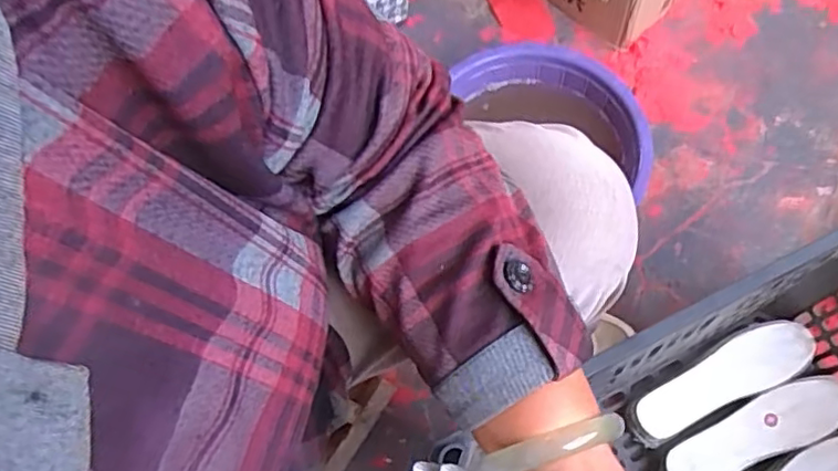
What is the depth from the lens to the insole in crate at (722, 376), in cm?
79.6
